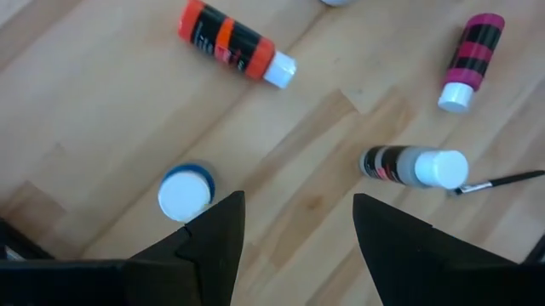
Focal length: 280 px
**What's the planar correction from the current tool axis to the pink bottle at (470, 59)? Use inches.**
The sideways and vertical offset from the gripper's axis to the pink bottle at (470, 59) is 7.2 in right and 2.1 in up.

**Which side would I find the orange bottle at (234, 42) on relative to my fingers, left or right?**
To line up with the orange bottle at (234, 42), the gripper must shift left.

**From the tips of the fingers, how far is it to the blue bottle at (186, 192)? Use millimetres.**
Distance from the claw tips to the blue bottle at (186, 192) is estimated at 71 mm.

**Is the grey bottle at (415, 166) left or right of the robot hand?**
To line up with the grey bottle at (415, 166), the gripper must shift right.

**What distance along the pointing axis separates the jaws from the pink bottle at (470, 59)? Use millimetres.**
The pink bottle at (470, 59) lies ahead of the gripper tips, along the gripper axis, by 191 mm.

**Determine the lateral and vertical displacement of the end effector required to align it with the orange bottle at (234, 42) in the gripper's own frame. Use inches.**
The sideways and vertical offset from the gripper's axis to the orange bottle at (234, 42) is 1.7 in left and 2.6 in up.

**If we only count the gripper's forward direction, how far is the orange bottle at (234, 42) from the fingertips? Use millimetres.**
The remaining forward travel before the fingers are even with the orange bottle at (234, 42) is 137 mm.

